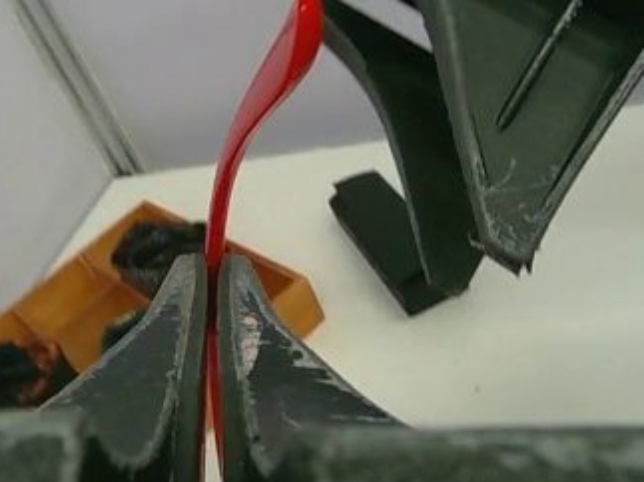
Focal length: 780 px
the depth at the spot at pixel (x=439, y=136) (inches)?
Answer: Approximately 11.1 in.
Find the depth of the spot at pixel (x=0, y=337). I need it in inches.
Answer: Approximately 28.3 in.
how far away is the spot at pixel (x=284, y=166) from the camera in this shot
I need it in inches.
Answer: Approximately 33.6 in.
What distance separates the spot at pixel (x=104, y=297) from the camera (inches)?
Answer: Approximately 27.7 in.
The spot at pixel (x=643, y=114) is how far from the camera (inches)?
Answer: Approximately 28.1 in.
